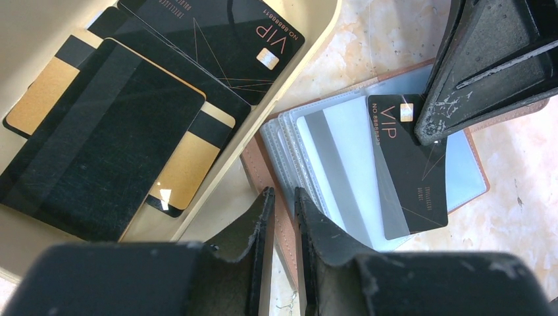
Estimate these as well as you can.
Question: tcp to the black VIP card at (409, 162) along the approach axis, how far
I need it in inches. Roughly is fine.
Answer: 1 inch

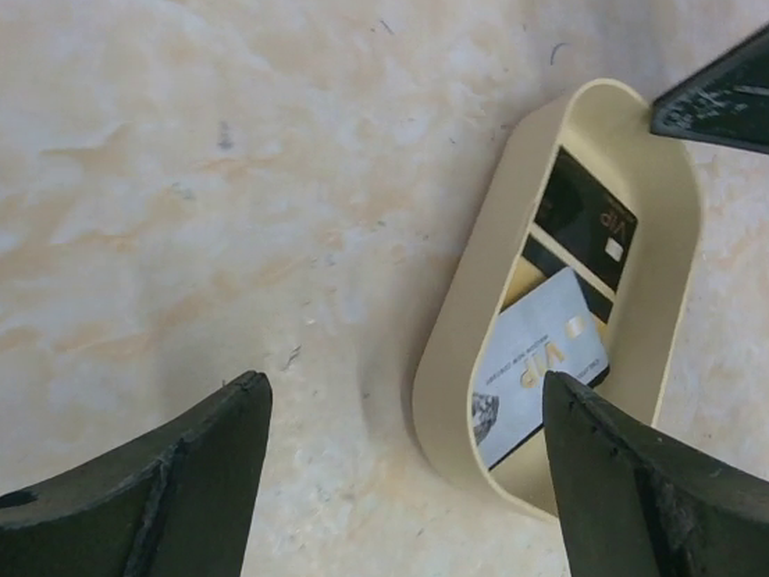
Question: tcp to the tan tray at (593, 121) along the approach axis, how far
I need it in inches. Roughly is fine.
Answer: 7 inches

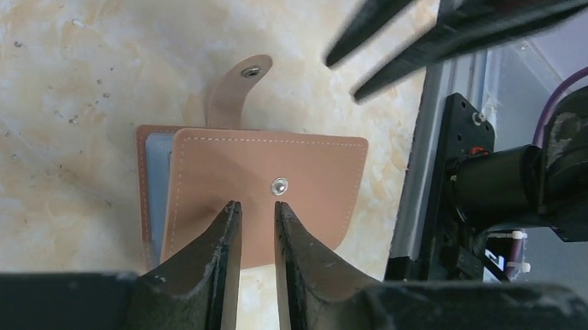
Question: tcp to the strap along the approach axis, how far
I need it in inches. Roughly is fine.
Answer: 3 inches

